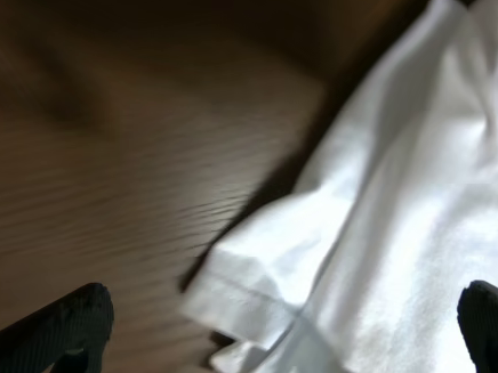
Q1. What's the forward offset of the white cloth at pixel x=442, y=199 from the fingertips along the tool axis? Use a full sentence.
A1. The gripper's remaining advance to be level with the white cloth at pixel x=442, y=199 is 8.2 centimeters.

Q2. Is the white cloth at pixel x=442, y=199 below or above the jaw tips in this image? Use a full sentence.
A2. In the image, the white cloth at pixel x=442, y=199 is above the jaw tips.

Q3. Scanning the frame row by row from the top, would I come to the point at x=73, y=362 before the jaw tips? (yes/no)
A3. No.

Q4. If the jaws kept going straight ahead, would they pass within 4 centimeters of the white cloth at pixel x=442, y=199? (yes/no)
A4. No

